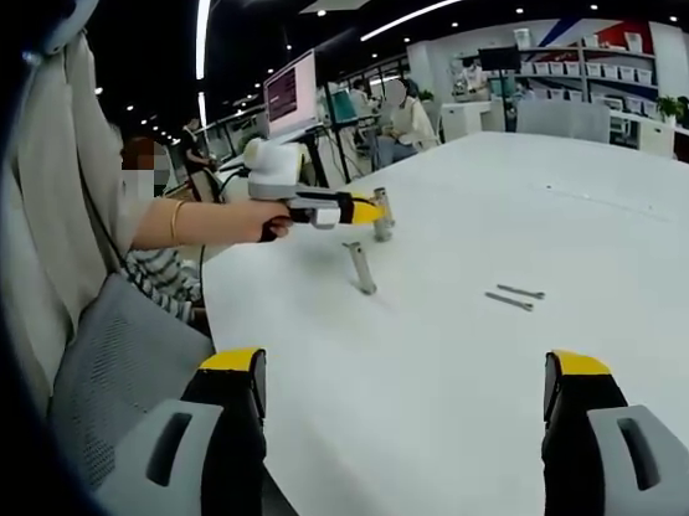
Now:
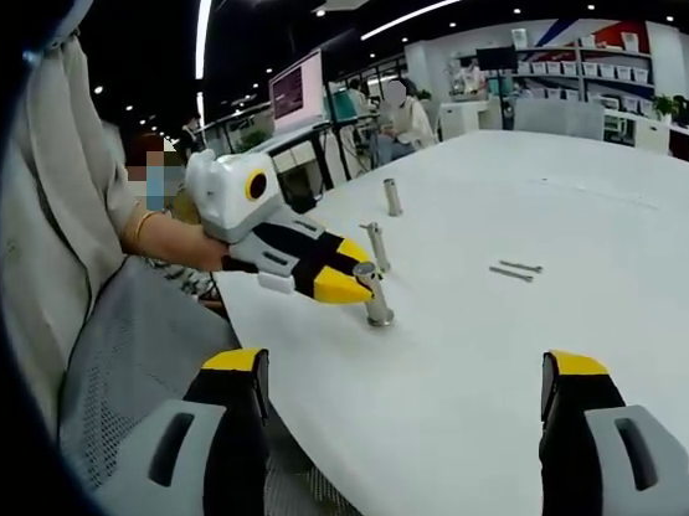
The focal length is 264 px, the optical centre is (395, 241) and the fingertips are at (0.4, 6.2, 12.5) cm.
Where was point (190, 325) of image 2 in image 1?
[172, 344]
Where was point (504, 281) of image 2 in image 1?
[501, 308]
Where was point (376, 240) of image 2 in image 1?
[359, 260]
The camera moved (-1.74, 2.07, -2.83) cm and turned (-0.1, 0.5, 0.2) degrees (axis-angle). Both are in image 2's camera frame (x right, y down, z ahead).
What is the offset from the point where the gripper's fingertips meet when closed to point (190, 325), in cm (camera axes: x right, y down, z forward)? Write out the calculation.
Same point in image 1: (172, 344)
Lens distortion: too large to triangulate
Depth ≈ 22.9 cm
Right of the camera ≈ -24.2 cm
Down from the camera ≈ 10.0 cm
Offset = (right, down, depth) - fingertips = (-24.2, 10.0, 22.9) - (0.4, 6.2, 12.5) = (-24.6, 3.8, 10.4) cm
If I closed now, would that point be between the fingertips? no
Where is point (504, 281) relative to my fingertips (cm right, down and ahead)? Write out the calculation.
Same point in image 1: (501, 308)
Lens distortion: too large to triangulate
Depth ≈ 26.7 cm
Right of the camera ≈ 11.8 cm
Down from the camera ≈ 4.3 cm
Offset = (right, down, depth) - fingertips = (11.8, 4.3, 26.7) - (0.4, 6.2, 12.5) = (11.4, -1.9, 14.2) cm
If I closed now, would that point be between the fingertips? no
